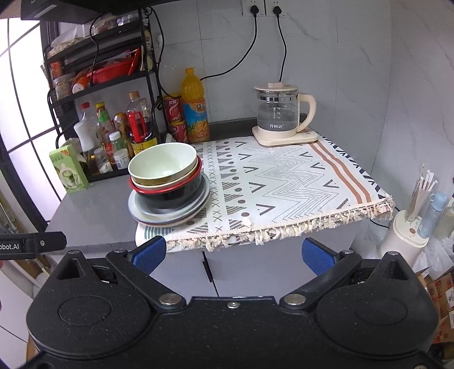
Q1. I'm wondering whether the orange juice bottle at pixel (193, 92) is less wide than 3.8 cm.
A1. No.

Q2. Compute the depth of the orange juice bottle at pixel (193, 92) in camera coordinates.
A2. About 649 mm.

